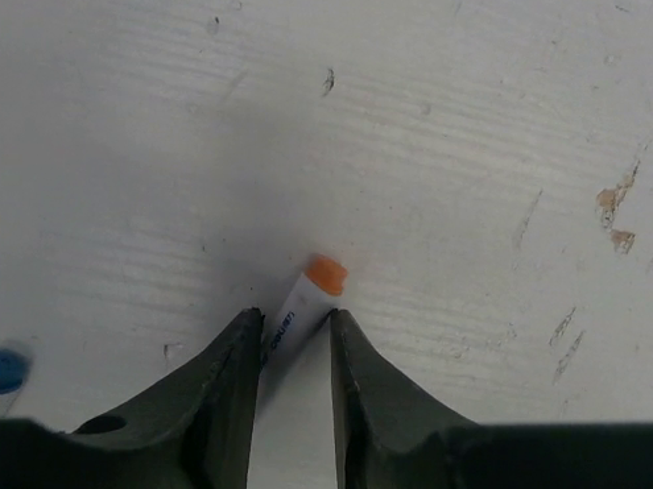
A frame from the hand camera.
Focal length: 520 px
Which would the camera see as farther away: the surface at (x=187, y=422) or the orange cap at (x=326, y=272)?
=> the orange cap at (x=326, y=272)
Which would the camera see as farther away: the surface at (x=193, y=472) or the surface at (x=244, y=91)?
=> the surface at (x=244, y=91)
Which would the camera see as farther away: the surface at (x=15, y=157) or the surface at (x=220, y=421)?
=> the surface at (x=15, y=157)
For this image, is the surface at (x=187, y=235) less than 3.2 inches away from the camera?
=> no
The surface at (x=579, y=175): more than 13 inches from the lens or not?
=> no
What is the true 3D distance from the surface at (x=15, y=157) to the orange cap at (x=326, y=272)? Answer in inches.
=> about 3.5 inches
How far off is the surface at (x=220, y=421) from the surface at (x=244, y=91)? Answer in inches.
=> about 3.3 inches
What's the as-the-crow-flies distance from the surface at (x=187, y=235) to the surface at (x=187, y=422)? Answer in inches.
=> about 3.0 inches
